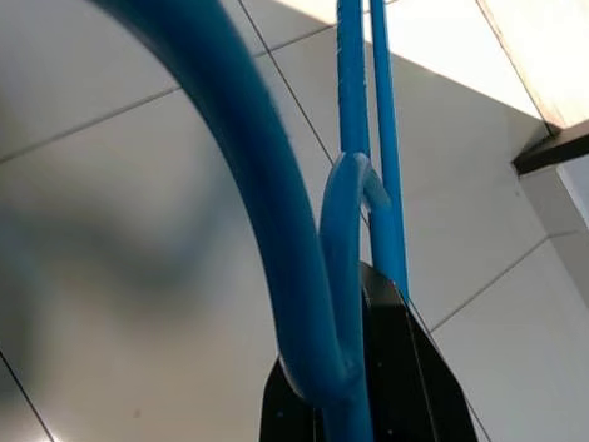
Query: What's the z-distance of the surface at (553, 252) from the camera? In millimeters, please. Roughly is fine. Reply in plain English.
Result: It's about 940 mm away.
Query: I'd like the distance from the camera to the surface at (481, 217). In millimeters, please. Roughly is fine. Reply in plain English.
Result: 918 mm, roughly.
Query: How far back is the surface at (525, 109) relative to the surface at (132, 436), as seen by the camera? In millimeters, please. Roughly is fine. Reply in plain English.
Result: The surface at (525, 109) is farther by 310 mm.
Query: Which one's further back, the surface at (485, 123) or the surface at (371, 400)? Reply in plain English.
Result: I'd go with the surface at (485, 123).
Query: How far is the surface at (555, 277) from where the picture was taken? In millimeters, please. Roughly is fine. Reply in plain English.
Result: It's roughly 933 mm from the lens.
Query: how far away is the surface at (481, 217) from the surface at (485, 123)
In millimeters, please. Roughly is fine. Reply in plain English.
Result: Approximately 183 mm.
